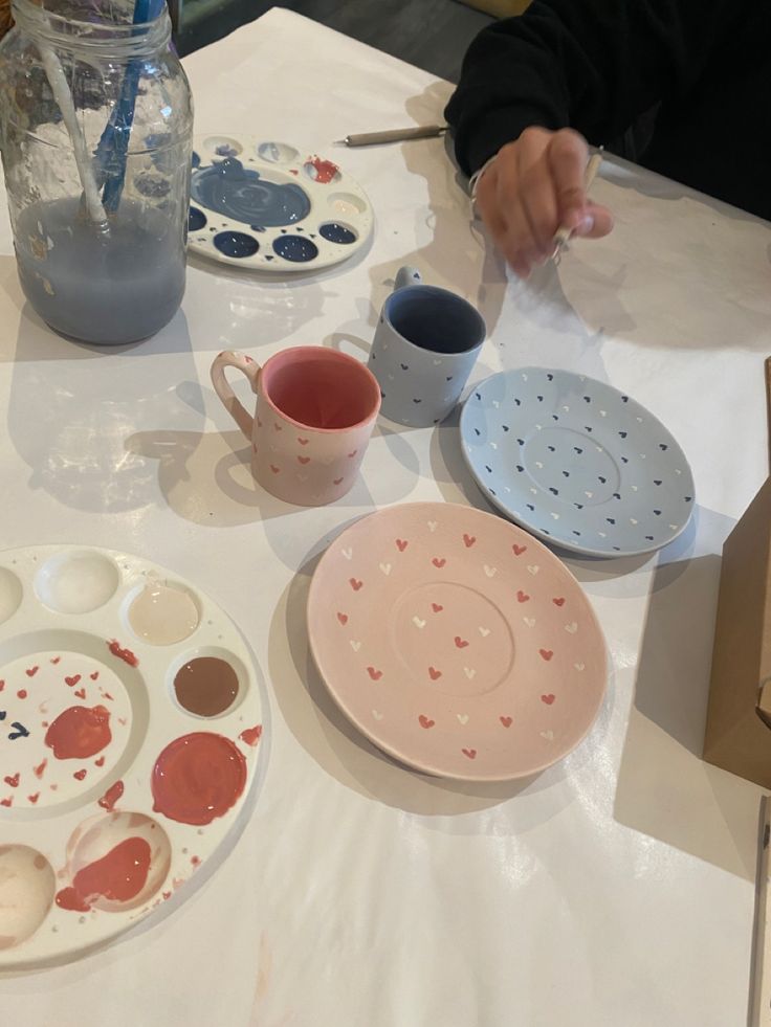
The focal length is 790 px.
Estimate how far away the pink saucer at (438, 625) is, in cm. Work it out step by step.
Edges: (307, 640), (605, 640)
True size ~ 20.0 cm
Apparent size = 605 - 307 = 298 px
Depth = focal length * true size / apparent size = 790 * 20.0 / 298 = 53.0 cm
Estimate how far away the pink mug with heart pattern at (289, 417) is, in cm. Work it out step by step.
Edges: (214, 391), (380, 391)
True size ~ 11.9 cm
Apparent size = 380 - 214 = 166 px
Depth = focal length * true size / apparent size = 790 * 11.9 / 166 = 56.6 cm
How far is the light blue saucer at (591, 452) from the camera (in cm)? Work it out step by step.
Edges: (465, 399), (685, 527)
True size ~ 21.6 cm
Apparent size = sqrt((685 - 465)**2 + (527 - 399)**2) = 255 px
Depth = focal length * true size / apparent size = 790 * 21.6 / 255 = 66.9 cm
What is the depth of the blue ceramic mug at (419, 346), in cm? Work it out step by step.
Edges: (444, 288), (399, 424)
True size ~ 11.8 cm
Apparent size = sqrt((444 - 399)**2 + (424 - 288)**2) = 143 px
Depth = focal length * true size / apparent size = 790 * 11.8 / 143 = 65.2 cm
